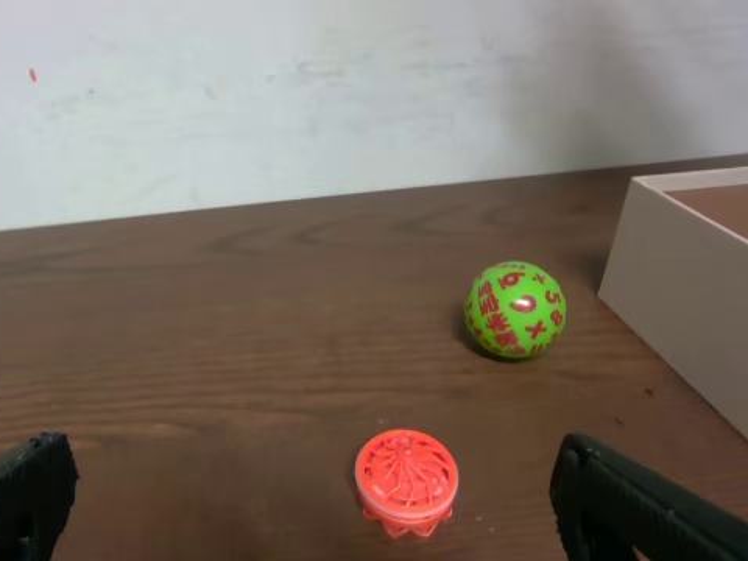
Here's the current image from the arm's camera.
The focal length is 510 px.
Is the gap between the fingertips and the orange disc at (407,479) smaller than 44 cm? Yes
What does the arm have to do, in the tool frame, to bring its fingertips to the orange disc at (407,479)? Right by 5.3 cm / down by 12.9 cm / forward by 11.4 cm
